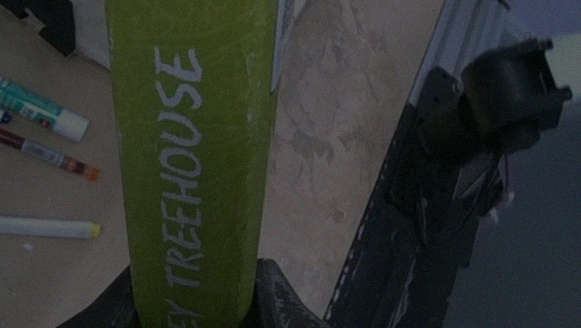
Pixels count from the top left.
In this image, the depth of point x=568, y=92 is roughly 47.9 cm.
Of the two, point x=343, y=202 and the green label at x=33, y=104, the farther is point x=343, y=202.
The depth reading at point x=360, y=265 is 51.7 cm.
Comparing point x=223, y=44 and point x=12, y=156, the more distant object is point x=12, y=156.
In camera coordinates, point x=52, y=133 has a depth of 41.1 cm.
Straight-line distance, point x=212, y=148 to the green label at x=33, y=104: 36.0 cm.
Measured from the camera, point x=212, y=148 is 8.3 cm away.
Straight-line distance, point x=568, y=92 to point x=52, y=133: 40.9 cm.
